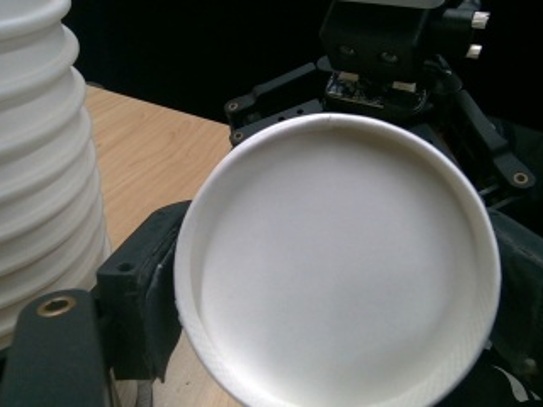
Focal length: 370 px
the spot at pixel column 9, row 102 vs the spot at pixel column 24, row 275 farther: The spot at pixel column 24, row 275
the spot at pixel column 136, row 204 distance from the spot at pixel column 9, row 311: 28.6 centimeters
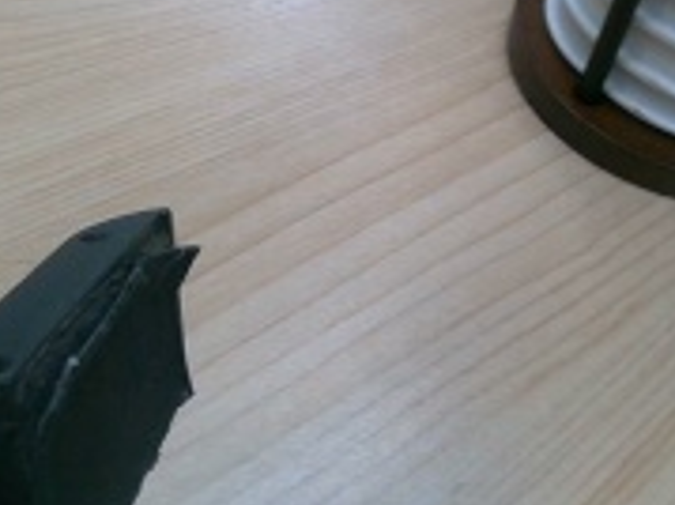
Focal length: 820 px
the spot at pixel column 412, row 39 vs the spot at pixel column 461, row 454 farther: The spot at pixel column 412, row 39
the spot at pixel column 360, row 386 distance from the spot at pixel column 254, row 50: 10.6 centimeters
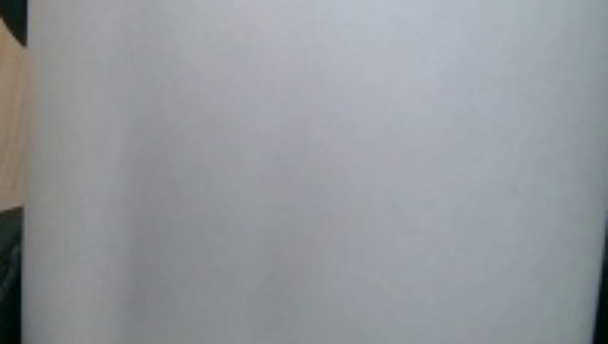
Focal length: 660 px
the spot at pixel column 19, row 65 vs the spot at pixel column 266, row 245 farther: The spot at pixel column 19, row 65
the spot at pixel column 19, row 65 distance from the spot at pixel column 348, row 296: 23.5 centimeters
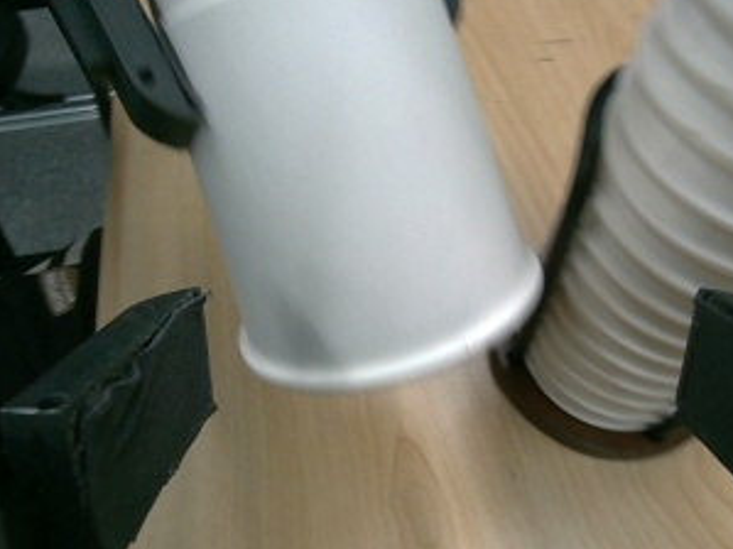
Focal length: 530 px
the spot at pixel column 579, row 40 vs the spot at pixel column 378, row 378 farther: The spot at pixel column 579, row 40
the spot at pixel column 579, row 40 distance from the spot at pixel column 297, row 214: 36.5 centimeters
